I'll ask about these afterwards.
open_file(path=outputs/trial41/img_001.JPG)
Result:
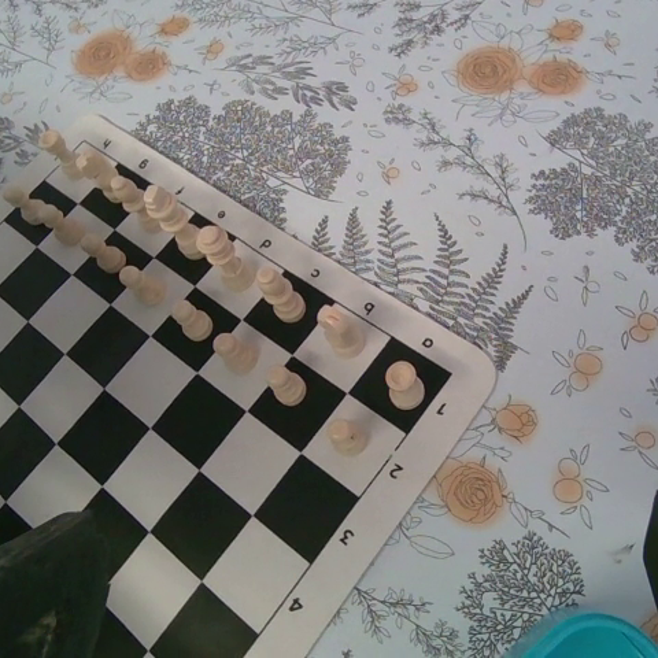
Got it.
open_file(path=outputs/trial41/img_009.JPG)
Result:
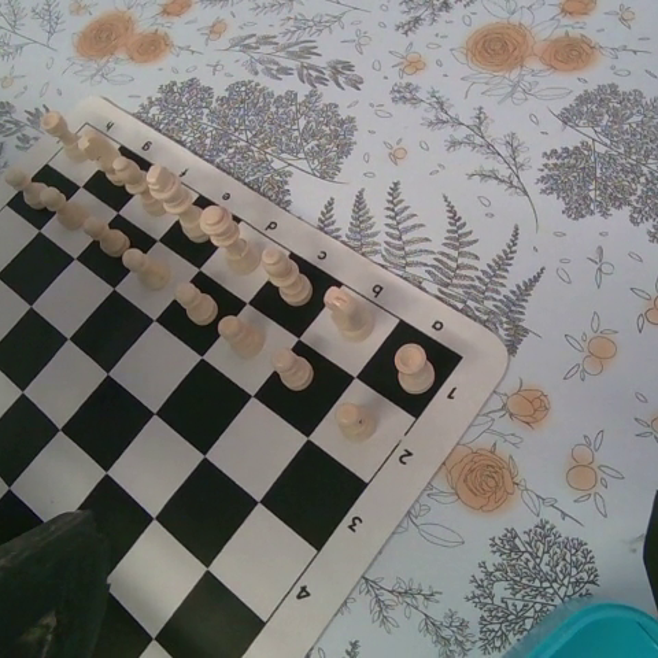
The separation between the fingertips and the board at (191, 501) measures 8 inches.
